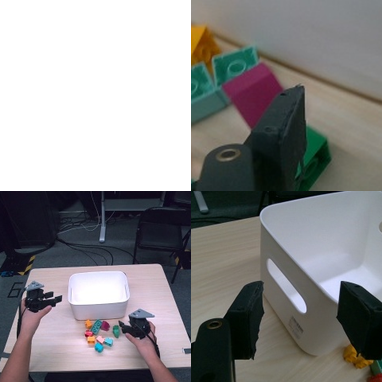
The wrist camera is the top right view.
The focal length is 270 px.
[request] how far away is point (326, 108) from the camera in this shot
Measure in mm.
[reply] 190 mm
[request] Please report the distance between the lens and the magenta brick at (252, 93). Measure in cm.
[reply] 17.5 cm
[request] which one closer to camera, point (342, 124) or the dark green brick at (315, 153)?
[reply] the dark green brick at (315, 153)
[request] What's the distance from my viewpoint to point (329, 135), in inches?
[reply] 7.0 in
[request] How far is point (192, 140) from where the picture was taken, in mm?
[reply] 198 mm
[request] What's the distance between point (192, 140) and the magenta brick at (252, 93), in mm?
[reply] 57 mm
